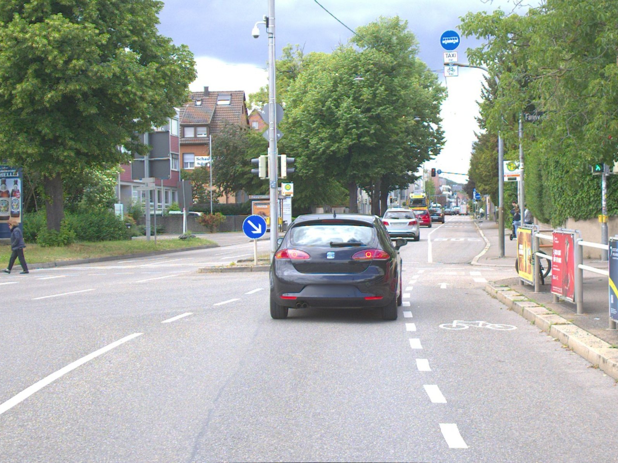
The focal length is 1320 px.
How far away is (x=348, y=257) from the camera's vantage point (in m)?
16.9

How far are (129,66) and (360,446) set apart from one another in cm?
3750

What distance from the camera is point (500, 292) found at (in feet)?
77.1

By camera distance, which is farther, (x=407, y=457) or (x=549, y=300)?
(x=549, y=300)

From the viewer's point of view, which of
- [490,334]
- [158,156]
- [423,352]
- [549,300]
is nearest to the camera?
[423,352]

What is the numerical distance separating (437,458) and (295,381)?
363 centimetres

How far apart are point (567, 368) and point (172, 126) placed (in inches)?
1433

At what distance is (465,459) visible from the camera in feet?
26.6

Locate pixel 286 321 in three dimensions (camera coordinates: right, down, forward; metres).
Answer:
(-0.30, 1.18, 17.50)

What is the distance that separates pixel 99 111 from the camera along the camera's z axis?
150 feet

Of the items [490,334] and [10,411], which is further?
[490,334]

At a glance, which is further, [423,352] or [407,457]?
[423,352]

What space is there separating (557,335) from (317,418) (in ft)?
22.7

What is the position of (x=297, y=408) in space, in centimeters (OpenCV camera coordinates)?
(-8, 134, 1007)

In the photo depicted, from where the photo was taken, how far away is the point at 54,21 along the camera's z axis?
4739 cm

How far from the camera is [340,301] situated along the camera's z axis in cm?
1683

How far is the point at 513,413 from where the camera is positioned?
32.9 feet

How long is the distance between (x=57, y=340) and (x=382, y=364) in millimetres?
4119

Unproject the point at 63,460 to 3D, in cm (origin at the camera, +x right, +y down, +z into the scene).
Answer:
(-149, 138, 805)

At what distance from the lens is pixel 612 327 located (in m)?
15.5

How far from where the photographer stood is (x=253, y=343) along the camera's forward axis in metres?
14.9

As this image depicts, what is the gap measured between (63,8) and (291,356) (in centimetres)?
3390

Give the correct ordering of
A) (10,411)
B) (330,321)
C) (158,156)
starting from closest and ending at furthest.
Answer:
(10,411) → (330,321) → (158,156)
